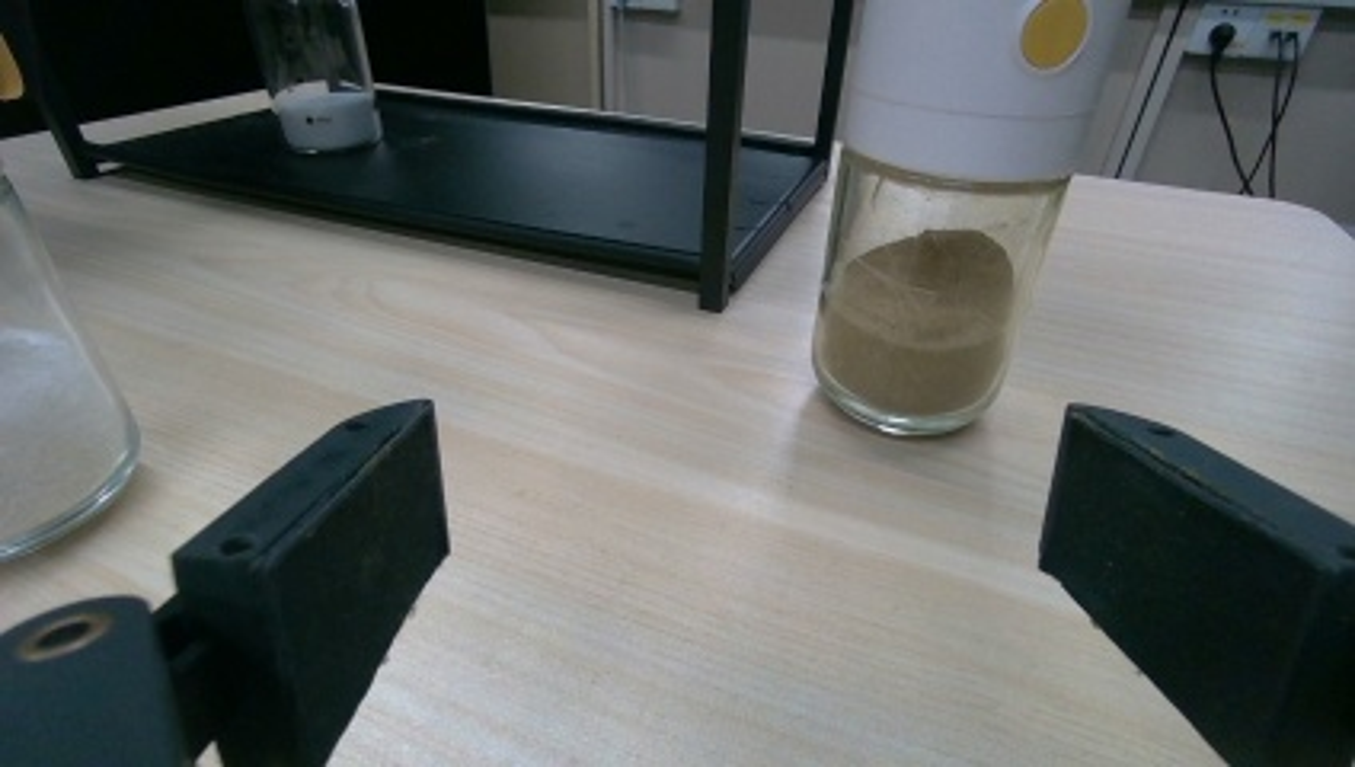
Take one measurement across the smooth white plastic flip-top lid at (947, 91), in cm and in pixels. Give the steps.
Physical span ≈ 5.7 cm
Endpoints: (848, 91), (1097, 91)
Apparent span = 1097 − 848 = 249 px
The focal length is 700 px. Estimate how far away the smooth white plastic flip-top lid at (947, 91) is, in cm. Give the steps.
Distance = focal length × physical span / apparent span = 700 × 5.7 / 249 = 16.0 cm
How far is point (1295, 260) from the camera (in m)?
0.352
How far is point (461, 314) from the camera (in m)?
0.274
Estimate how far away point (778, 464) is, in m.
0.203
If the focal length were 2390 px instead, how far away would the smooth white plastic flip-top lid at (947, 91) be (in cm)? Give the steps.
Distance = focal length × physical span / apparent span = 2390 × 5.7 / 249 = 54.7 cm
